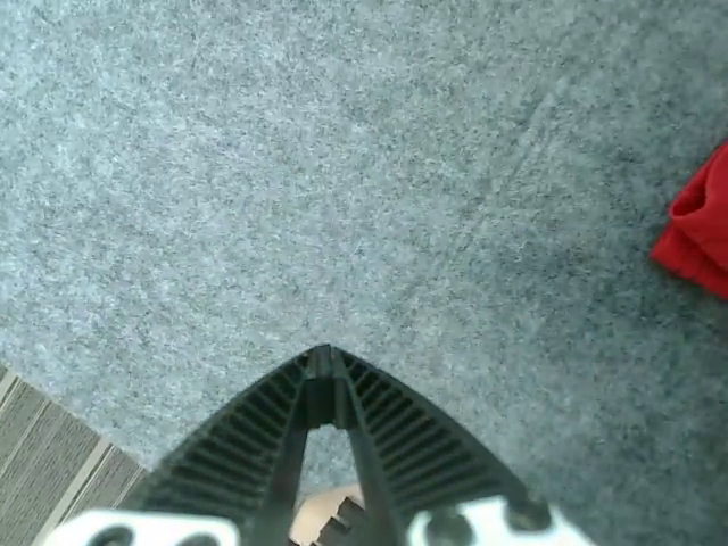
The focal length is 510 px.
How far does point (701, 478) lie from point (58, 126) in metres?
0.324

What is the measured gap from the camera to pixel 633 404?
0.218 metres

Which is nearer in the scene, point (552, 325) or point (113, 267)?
point (552, 325)

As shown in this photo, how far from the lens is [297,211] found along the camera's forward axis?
227 mm

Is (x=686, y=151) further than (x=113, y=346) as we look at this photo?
No

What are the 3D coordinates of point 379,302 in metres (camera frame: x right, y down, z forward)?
(0.007, 0.012, 0.227)

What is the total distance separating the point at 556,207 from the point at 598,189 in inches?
0.70

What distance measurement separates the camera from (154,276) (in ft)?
0.782

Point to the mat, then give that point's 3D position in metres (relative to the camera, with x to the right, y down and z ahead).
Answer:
(341, 171), at (-0.009, -0.045, 0.223)

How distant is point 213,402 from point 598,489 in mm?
176

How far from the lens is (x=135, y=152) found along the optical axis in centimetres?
23.3

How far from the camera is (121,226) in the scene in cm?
23.7

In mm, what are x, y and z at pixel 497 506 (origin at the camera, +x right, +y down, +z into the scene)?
(20, 34, 76)

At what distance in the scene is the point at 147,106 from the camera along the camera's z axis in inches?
9.04

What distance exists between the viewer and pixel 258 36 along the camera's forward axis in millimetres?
221

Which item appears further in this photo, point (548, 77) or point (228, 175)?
point (228, 175)

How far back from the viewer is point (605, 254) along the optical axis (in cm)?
21.2

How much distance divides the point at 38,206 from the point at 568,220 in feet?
0.782
